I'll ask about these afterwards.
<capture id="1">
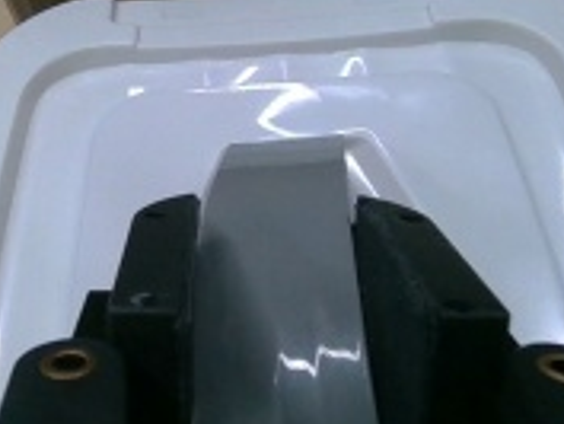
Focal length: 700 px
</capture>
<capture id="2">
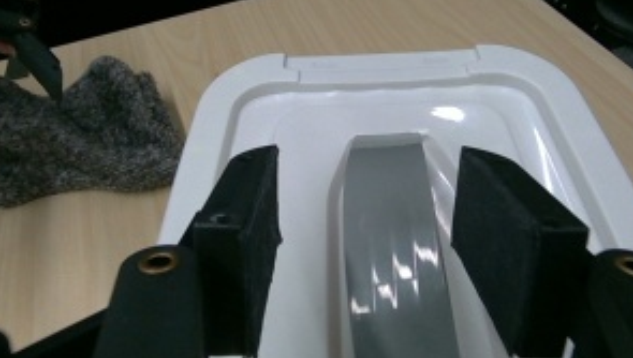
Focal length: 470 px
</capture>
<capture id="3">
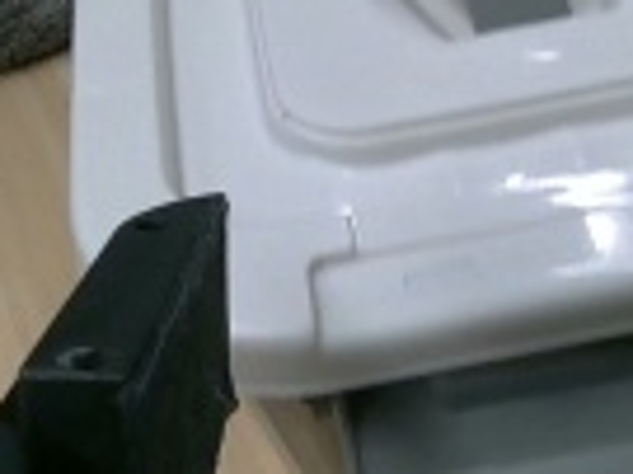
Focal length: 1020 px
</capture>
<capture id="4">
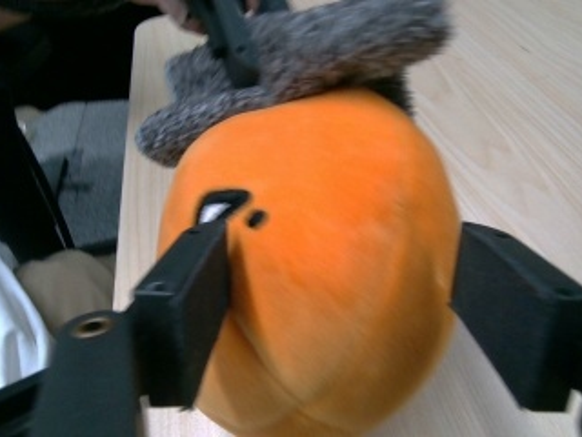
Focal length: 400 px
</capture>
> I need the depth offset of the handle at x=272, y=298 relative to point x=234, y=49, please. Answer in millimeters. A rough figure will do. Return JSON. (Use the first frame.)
{"estimate_mm": -92}
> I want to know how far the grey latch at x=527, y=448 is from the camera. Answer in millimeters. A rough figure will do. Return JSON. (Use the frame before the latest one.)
{"estimate_mm": 160}
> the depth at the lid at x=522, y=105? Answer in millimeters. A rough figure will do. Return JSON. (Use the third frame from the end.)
{"estimate_mm": 220}
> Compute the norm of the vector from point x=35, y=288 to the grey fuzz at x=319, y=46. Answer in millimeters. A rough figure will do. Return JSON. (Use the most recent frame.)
{"estimate_mm": 291}
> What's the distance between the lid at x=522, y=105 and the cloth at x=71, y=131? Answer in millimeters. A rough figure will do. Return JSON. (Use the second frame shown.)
{"estimate_mm": 289}
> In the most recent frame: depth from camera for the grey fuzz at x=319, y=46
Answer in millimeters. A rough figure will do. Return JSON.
{"estimate_mm": 136}
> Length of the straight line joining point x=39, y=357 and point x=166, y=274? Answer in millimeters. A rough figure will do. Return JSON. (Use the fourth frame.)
{"estimate_mm": 249}
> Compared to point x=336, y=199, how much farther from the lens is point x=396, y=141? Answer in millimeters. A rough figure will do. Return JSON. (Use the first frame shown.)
{"estimate_mm": 69}
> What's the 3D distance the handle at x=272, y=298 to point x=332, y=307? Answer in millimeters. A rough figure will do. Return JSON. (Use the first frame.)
{"estimate_mm": 7}
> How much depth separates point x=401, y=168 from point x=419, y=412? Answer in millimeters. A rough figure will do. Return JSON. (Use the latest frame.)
{"estimate_mm": 45}
